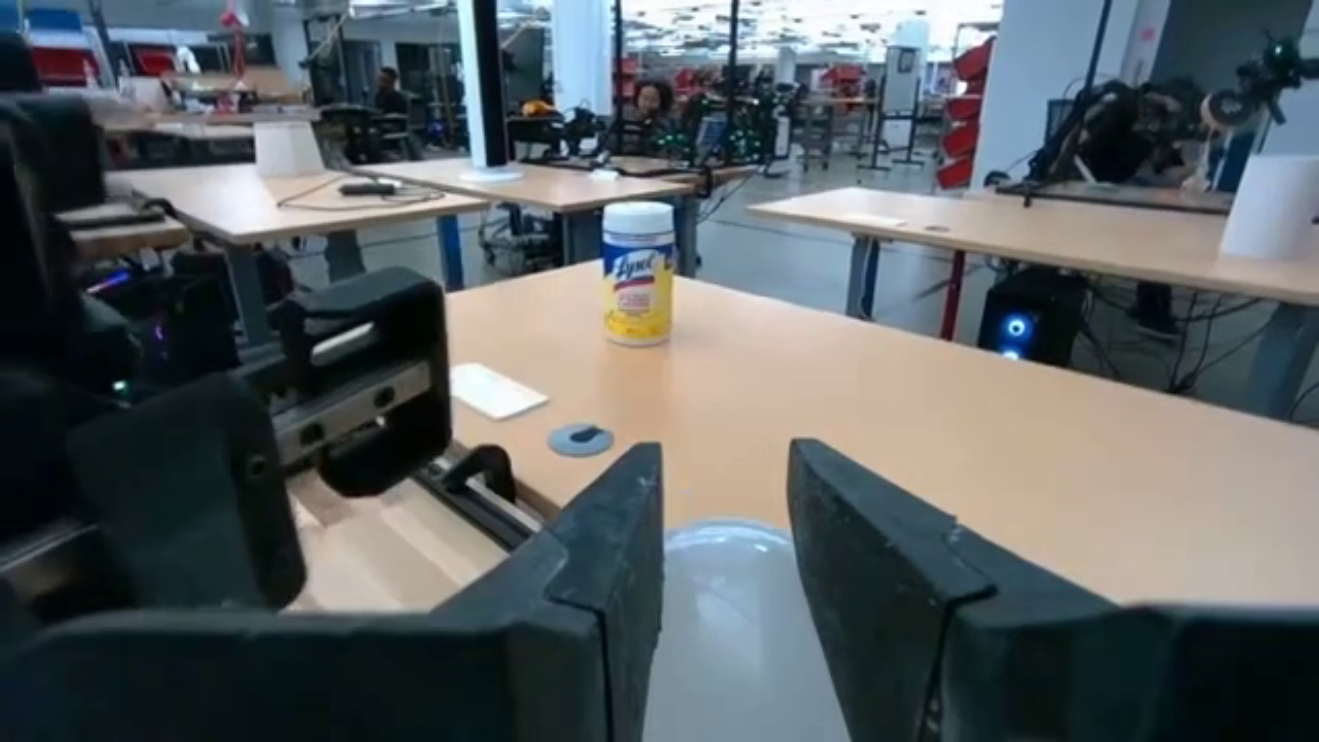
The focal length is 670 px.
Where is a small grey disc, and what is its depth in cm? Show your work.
Location: (580, 437)
Edges: (549, 440), (611, 440)
Span in pixels = 611 - 549 = 62 px
Physical span ≈ 6.8 cm
Depth = focal length × physical span / span in pixels = 670 × 6.8 / 62 = 73.5 cm
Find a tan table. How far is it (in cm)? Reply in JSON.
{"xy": [990, 464], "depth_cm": 68.4}
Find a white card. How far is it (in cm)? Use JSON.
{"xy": [491, 388], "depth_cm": 86.3}
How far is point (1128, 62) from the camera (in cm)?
344.1
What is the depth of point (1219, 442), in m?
0.720
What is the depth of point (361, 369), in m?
0.165
